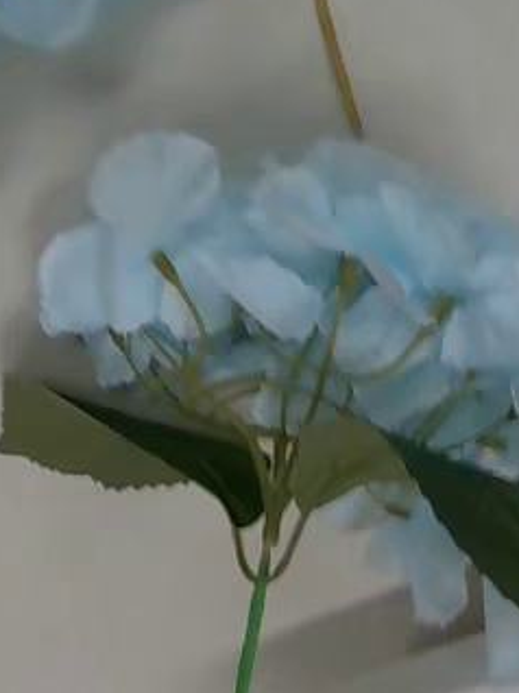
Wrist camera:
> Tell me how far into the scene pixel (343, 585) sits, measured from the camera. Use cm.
33.4
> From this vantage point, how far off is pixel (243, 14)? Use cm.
23.3
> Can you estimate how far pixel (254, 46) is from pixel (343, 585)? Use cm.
20.1
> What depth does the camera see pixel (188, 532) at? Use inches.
12.8
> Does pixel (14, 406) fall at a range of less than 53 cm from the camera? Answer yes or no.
yes
